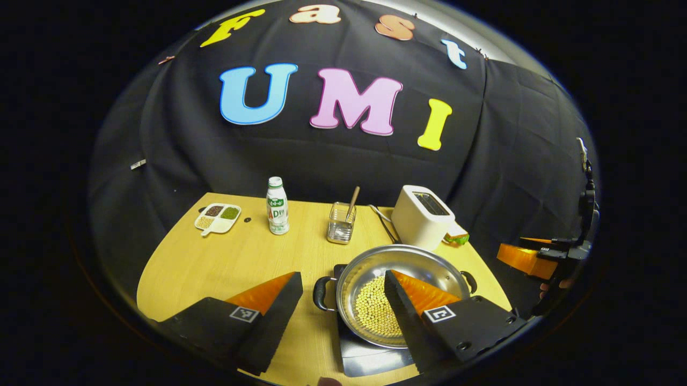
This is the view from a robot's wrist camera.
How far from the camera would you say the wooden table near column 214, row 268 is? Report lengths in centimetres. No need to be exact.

About 32 cm.

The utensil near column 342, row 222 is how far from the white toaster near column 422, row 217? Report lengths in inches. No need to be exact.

About 9 in.

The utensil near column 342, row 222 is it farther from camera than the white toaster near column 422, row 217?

Yep.

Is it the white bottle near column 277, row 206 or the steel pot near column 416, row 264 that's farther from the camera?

The white bottle.

